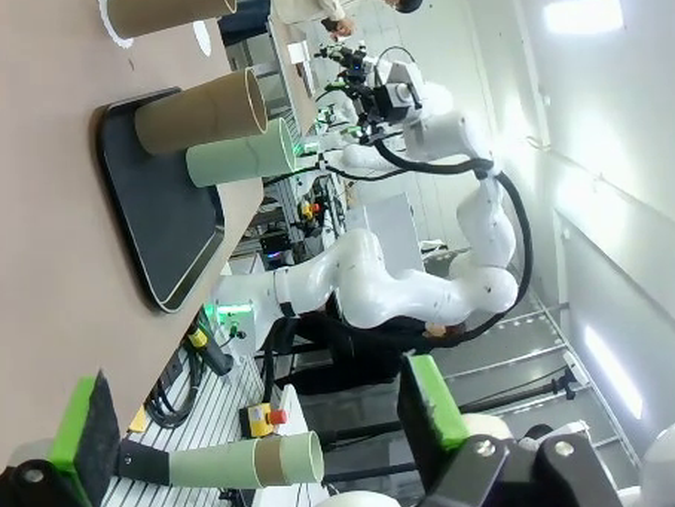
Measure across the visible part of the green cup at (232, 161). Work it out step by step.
Actual size ≈ 16.5 cm
Edge pixels: (190, 176), (291, 142)
Size in pixels = sqrt((291 - 190)^2 + (176 - 142)^2) = 107 px
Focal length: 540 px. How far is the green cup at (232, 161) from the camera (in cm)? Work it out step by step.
Depth = focal length * actual size / size in pixels = 540 * 16.5 / 107 = 83.3 cm
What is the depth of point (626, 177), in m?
2.93
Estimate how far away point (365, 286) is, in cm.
108.2
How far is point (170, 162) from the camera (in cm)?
76.4
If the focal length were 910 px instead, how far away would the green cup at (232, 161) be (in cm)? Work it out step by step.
Depth = focal length * actual size / size in pixels = 910 * 16.5 / 107 = 140.3 cm
